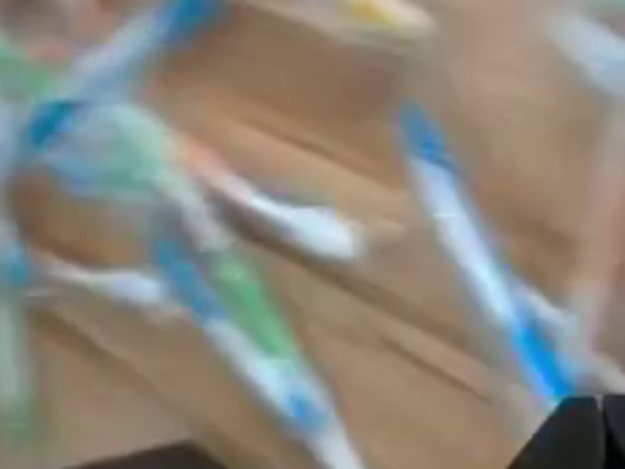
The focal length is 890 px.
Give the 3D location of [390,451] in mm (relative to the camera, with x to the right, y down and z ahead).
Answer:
(29, 79, 324)

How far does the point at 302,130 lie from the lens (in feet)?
1.09

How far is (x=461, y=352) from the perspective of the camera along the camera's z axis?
295 mm

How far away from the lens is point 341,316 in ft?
1.09

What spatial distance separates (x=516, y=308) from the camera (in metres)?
0.28

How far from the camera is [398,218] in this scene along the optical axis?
30.5 cm

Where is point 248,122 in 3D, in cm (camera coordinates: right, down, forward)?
(-2.2, -4.2, 35.3)

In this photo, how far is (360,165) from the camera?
315mm

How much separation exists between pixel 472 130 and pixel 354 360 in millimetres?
102

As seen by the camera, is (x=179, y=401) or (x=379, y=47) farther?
(x=179, y=401)

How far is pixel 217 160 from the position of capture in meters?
0.36

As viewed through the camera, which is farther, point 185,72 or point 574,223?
point 185,72

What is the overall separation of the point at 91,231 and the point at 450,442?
201 millimetres

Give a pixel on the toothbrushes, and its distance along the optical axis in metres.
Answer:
(486,289), 0.283 metres

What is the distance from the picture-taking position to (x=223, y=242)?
0.36 metres

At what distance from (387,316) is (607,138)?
107mm

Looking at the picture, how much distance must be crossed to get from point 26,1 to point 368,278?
0.722 feet

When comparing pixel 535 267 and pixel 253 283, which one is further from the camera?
pixel 253 283
